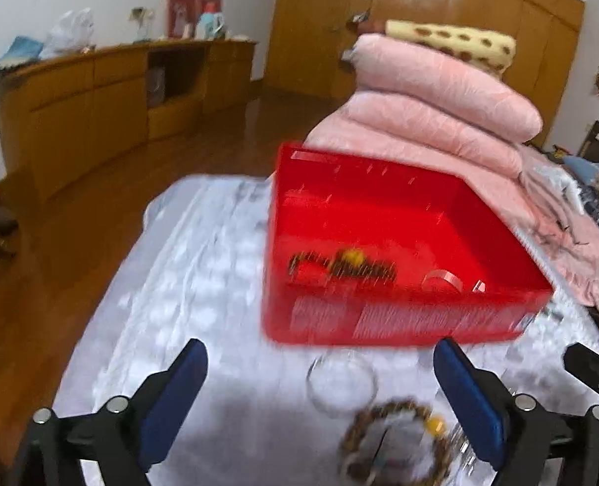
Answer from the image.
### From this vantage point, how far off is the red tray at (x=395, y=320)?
The red tray at (x=395, y=320) is at a depth of 18.8 cm.

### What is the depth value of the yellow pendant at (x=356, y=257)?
The depth of the yellow pendant at (x=356, y=257) is 27.3 cm.

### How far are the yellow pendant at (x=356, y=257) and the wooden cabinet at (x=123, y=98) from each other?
The distance from the yellow pendant at (x=356, y=257) to the wooden cabinet at (x=123, y=98) is 157.6 cm.

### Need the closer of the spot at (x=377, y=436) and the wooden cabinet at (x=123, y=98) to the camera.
Between the spot at (x=377, y=436) and the wooden cabinet at (x=123, y=98), the one closer to the camera is the spot at (x=377, y=436).

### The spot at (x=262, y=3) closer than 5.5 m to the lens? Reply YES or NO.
YES

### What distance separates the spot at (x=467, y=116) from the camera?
The spot at (x=467, y=116) lies at roughly 77.0 cm from the camera.

